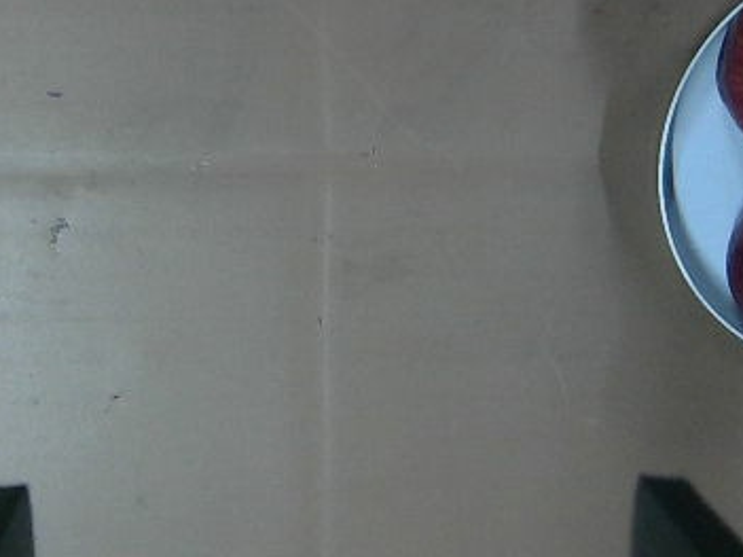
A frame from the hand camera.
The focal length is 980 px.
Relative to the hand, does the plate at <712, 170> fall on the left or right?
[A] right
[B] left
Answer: A
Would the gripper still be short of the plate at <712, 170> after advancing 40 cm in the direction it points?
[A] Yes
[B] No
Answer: B
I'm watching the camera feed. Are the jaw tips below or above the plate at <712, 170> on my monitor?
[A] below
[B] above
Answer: A
